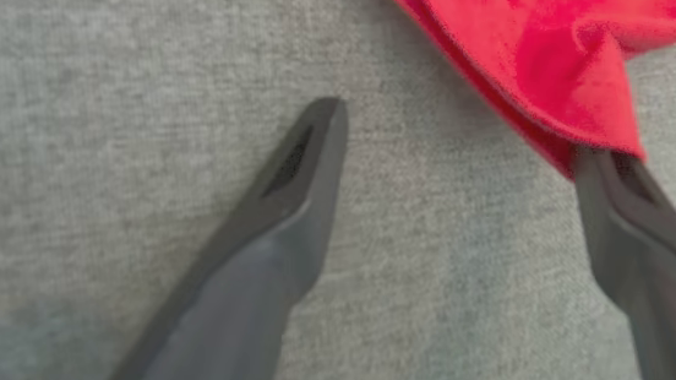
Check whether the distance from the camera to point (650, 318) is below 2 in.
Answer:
no
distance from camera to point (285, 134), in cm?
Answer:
9.2 cm
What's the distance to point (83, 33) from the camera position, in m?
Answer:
0.081 m
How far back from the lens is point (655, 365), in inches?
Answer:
2.7 in
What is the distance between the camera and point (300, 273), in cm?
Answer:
8.6 cm
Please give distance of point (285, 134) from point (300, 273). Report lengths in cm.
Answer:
2.1 cm
